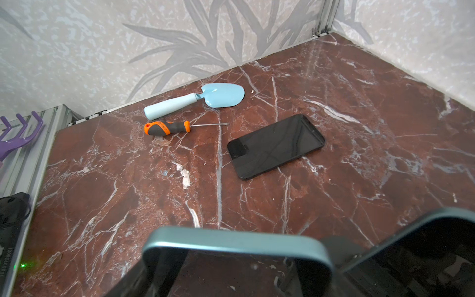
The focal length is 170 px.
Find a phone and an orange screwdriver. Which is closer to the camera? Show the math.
Phone: at (276, 144), depth ≈ 26.6 cm
Orange screwdriver: at (157, 128), depth ≈ 29.5 cm
Depths: 26.6 < 29.5
Closer to the camera: phone
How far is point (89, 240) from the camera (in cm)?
22.6
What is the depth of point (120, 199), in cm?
25.4
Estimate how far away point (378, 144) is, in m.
0.256
